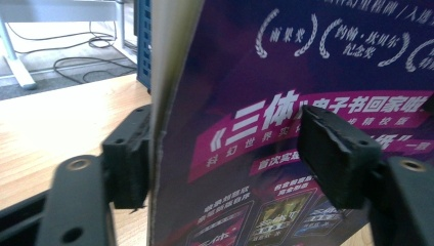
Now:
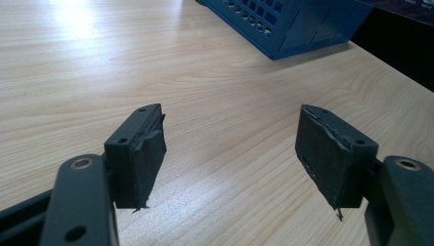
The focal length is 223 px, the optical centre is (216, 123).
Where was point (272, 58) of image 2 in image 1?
hidden
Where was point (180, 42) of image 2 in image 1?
hidden
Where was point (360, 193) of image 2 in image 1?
on the gripper
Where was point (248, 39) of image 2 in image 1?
hidden
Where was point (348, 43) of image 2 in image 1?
hidden
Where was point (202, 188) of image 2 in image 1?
out of view
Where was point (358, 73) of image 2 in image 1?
hidden
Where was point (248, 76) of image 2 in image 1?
hidden
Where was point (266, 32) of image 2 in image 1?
hidden
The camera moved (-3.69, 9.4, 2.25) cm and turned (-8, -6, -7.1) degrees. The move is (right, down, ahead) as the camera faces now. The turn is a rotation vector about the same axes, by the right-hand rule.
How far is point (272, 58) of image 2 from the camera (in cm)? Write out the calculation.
In image 1: hidden, so can't triangulate
Depth by eye ≈ 33.0 cm
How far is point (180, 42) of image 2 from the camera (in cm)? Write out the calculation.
In image 1: hidden, so can't triangulate
Depth by eye ≈ 30.1 cm
